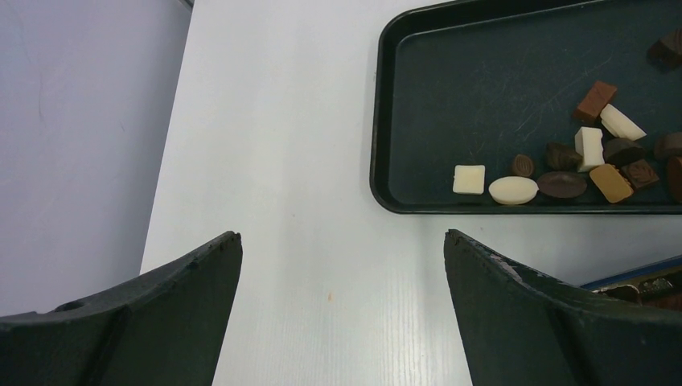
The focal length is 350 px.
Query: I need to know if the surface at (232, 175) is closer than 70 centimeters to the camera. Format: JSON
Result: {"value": true}
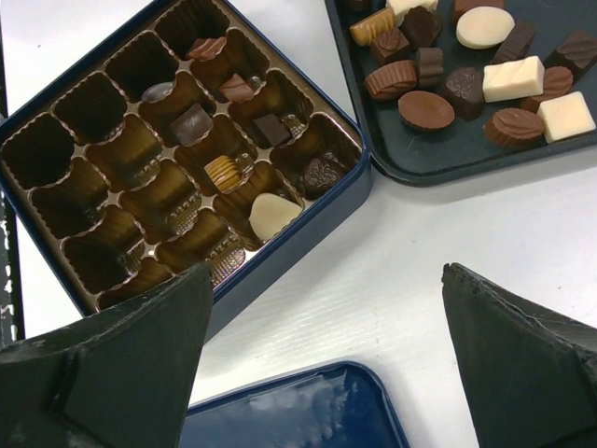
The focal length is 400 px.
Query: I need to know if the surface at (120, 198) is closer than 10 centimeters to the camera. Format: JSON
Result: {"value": false}
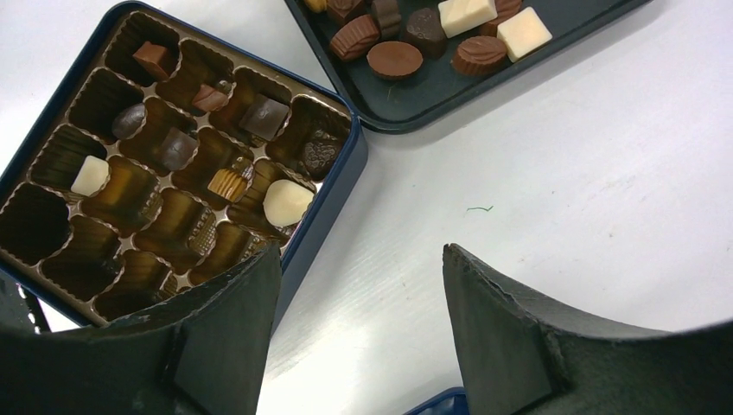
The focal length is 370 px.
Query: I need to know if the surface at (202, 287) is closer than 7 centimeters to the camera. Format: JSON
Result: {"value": false}
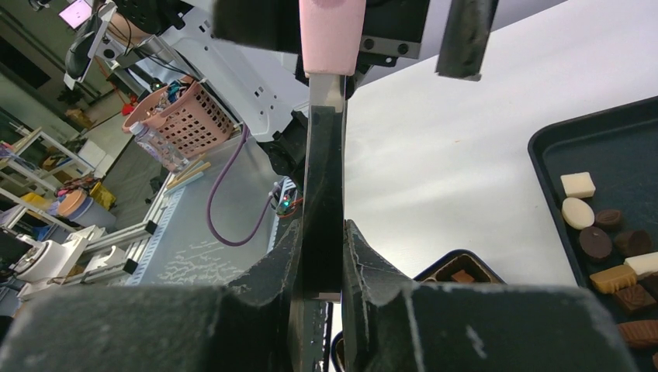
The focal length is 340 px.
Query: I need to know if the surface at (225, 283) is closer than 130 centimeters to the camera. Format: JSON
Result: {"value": true}
